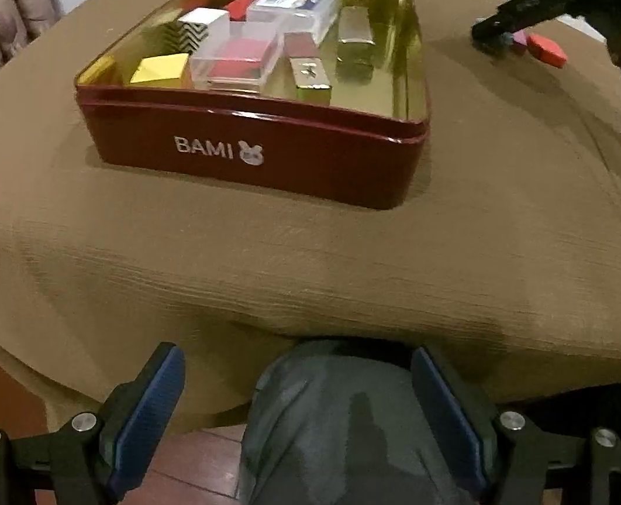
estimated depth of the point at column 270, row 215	18 cm
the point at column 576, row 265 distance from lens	17 cm
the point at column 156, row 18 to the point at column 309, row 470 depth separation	6 cm
